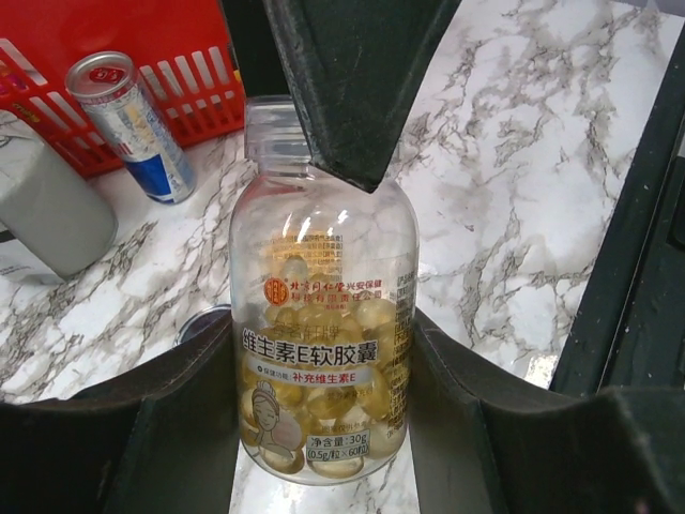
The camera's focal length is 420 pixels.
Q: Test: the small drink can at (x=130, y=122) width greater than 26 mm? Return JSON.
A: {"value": true}
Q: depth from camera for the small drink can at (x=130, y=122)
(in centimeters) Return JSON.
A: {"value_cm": 33.0}
